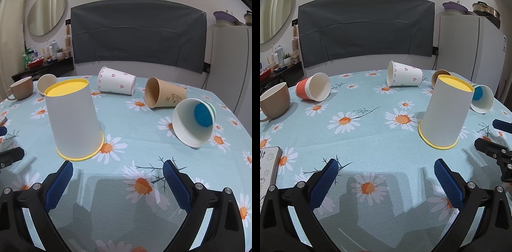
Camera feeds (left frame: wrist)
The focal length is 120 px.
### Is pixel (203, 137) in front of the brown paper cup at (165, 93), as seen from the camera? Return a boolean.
true

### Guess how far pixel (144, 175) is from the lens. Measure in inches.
about 5.3in

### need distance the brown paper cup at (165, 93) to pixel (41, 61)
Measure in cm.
about 109.2cm

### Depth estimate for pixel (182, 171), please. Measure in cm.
about 13.8cm

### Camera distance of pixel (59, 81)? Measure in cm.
about 44.4cm

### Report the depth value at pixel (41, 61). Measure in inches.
about 29.0in

